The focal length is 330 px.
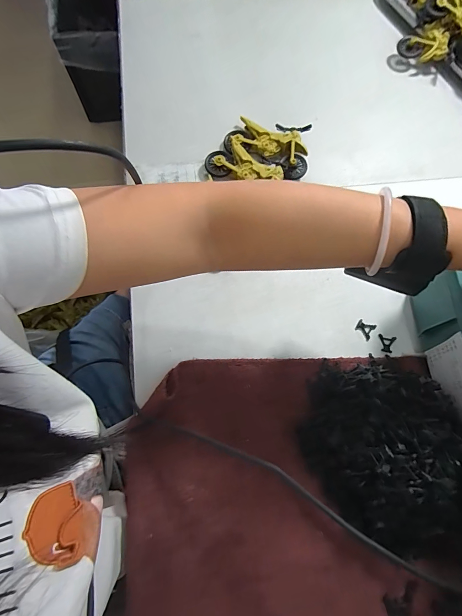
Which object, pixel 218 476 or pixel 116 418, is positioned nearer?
pixel 218 476

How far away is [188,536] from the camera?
315mm

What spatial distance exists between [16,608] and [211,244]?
0.234m

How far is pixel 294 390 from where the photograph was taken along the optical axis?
1.168 ft

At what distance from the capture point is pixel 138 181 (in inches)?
8.72

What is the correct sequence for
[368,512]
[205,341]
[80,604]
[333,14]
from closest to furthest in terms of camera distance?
[80,604] → [368,512] → [205,341] → [333,14]

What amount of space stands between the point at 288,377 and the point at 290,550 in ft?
0.543

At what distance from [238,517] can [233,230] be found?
0.920ft

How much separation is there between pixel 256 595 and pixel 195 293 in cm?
30.9

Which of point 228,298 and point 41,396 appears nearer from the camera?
point 41,396

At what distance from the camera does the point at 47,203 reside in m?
0.186

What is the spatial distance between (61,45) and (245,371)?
1415mm

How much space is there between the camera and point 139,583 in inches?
11.86

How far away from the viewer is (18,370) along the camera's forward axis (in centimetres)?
19.3

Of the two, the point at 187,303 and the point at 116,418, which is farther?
the point at 116,418

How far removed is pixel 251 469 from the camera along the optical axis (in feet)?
1.100

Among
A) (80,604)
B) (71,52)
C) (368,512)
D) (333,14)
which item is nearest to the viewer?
(80,604)

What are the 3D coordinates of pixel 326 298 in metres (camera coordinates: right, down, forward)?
(0.118, -0.012, 0.402)

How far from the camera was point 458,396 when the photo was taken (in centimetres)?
32.6

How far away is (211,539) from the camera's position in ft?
1.037

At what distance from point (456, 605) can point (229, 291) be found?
37.7cm

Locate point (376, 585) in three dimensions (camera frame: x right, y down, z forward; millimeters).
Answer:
(140, 268, 313)

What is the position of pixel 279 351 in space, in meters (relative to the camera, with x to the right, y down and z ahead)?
(0.056, 0.050, 0.377)
